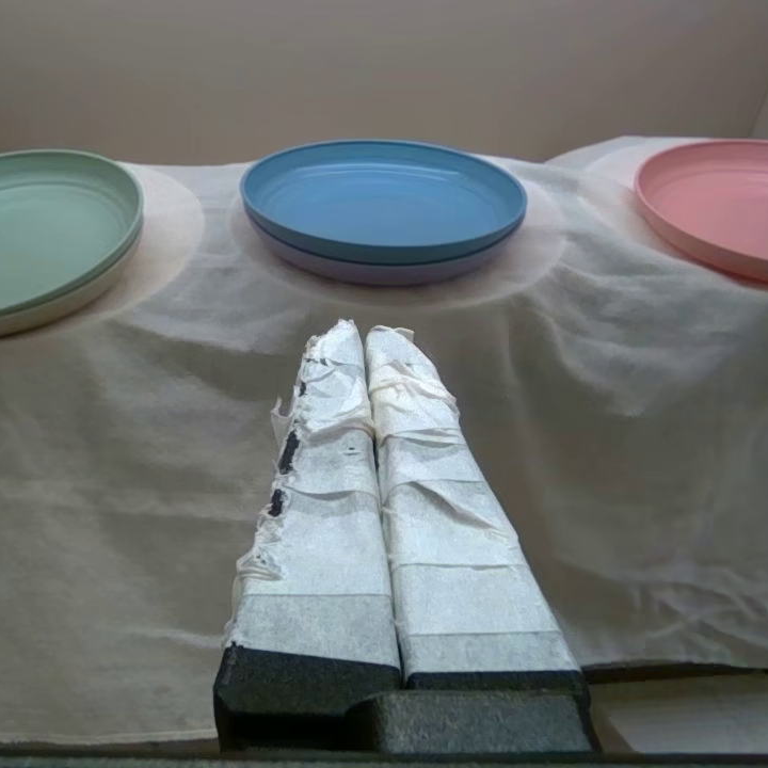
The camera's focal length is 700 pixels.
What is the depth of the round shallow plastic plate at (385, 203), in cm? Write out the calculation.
Physical size: about 19.3 cm
Edges: (244, 203), (526, 203)
Size in pixels = 526 - 244 = 282 px
Depth = focal length * physical size / size in pixels = 700 * 19.3 / 282 = 47.9 cm
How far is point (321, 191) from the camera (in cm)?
51.7
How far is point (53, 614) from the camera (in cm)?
41.9
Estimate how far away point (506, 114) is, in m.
0.675
